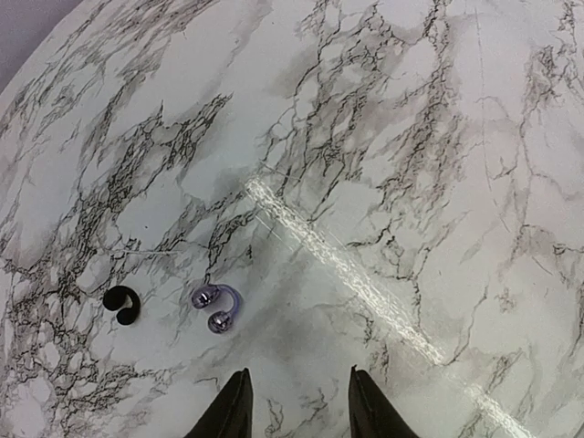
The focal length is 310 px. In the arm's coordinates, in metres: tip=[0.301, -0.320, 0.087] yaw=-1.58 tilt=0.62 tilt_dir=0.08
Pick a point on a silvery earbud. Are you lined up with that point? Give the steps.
Silvery earbud: at (205, 296)
Where the gripper would land if lowered vertically: (310, 341)
Gap right in the image ≈ -0.059 m
Gap up in the image ≈ 0.027 m
Image right, in the arm's axes = (cos(yaw), sin(yaw)) = (cos(-1.58), sin(-1.58)) = (-0.009, -1.000)
Image up, in the arm's axes = (-sin(yaw), cos(yaw)) = (1.000, -0.009)
Move = gap right · image right + gap up · image up = -0.059 · (-0.009, -1.000) + 0.027 · (1.000, -0.009) = (0.028, 0.059) m
Target = tip + move = (0.301, -0.320) + (0.028, 0.059) = (0.329, -0.261) m
Length of the move = √(0.028² + 0.059²) = 0.065 m
Lined up (within 0.02 m)? 0.065 ≥ 0.02, so no
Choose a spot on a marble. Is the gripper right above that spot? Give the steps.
Marble: at (361, 163)
Where the gripper would land if lowered vertically: (310, 341)
Gap right in the image ≈ 0.035 m
Gap up in the image ≈ 0.106 m
Image right, in the arm's axes = (cos(yaw), sin(yaw)) = (cos(-1.58), sin(-1.58)) = (-0.009, -1.000)
Image up, in the arm's axes = (-sin(yaw), cos(yaw)) = (1.000, -0.009)
Move = gap right · image right + gap up · image up = 0.035 · (-0.009, -1.000) + 0.106 · (1.000, -0.009) = (0.106, -0.036) m
Target = tip + move = (0.301, -0.320) + (0.106, -0.036) = (0.407, -0.356) m
Length of the move = √(0.106² + (-0.036)²) = 0.112 m
Lined up (within 0.02 m)? 0.112 ≥ 0.02, so no
